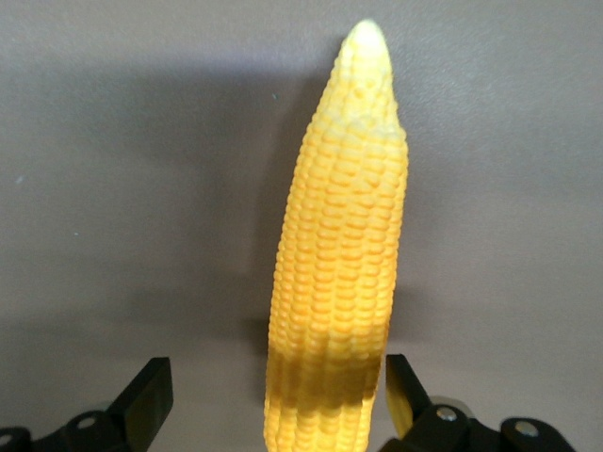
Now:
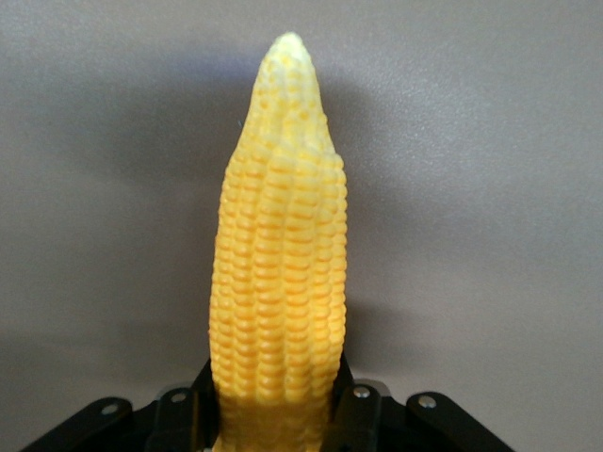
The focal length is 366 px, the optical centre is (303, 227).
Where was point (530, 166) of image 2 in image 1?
[552, 88]
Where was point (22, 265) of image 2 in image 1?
[99, 260]
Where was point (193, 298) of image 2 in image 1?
[254, 266]
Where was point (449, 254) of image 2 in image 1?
[484, 186]
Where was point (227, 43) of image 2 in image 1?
[251, 24]
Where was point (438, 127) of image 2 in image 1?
[458, 67]
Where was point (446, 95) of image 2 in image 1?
[461, 35]
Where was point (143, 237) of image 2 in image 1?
[201, 217]
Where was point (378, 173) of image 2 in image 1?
[407, 121]
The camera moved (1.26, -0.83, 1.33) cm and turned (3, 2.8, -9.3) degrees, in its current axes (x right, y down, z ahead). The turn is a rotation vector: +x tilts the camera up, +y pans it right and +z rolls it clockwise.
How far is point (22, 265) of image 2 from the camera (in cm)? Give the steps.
In image 1: (99, 260)
Lens distortion: small
With the camera's turn undone = (99, 260) rotated by (-3, -2.8, 9.3) degrees = (70, 245)
Parallax in x = 70 - 22 = 48 px
Pixels from centre = 70 - 303 = -233 px
Depth = (focal length * move right - pixels from centre * move ahead) / parallax = (366 * 1.26 - (-233) * 1.33) / 48 = (461.16 - (-309.89)) / 48 = 771.05 / 48 = 16.1 cm
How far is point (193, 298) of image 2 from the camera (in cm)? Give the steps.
In image 1: (254, 266)
Lens distortion: small
With the camera's turn undone = (254, 266) rotated by (-3, -2.8, 9.3) degrees = (228, 276)
Parallax in x = 228 - 193 = 35 px
Pixels from centre = 228 - 303 = -75 px
Depth = (focal length * move right - pixels from centre * move ahead) / parallax = (366 * 1.26 - (-75) * 1.33) / 35 = (461.16 - (-99.75)) / 35 = 560.91 / 35 = 16.0 cm
